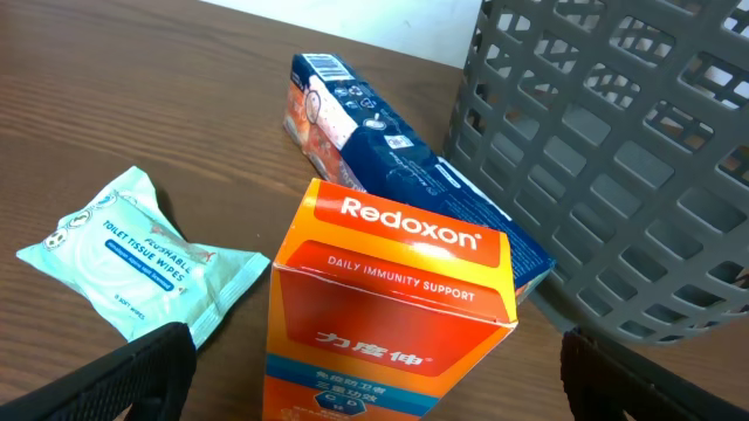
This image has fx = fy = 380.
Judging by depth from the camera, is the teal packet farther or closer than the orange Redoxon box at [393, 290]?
farther
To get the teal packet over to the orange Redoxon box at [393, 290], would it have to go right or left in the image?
right
